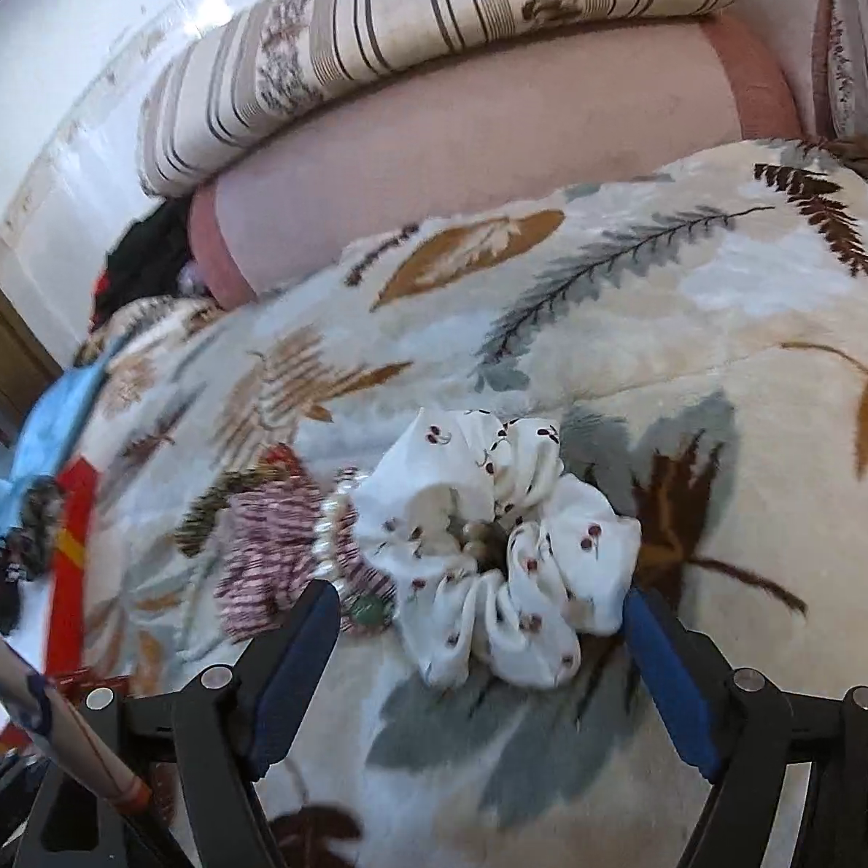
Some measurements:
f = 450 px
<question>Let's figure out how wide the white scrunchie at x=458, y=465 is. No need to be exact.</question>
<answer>8 cm</answer>
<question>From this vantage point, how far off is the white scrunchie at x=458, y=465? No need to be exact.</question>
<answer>12 cm</answer>
